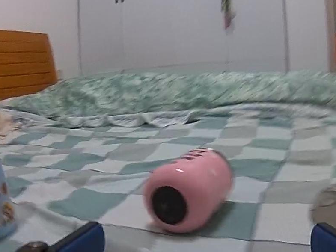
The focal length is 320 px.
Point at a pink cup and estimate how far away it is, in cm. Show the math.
Position in the image: (187, 197)
Edge pixels: (174, 160), (206, 223)
Span in pixels = sqrt((206 - 174)^2 + (223 - 160)^2) = 71 px
Physical span: about 7.9 cm
Depth = focal length * physical span / span in pixels = 320 * 7.9 / 71 = 35.6 cm
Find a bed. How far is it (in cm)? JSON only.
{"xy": [294, 141], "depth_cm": 77.7}
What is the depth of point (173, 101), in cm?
119.4
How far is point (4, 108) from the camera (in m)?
1.320
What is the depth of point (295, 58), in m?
2.157
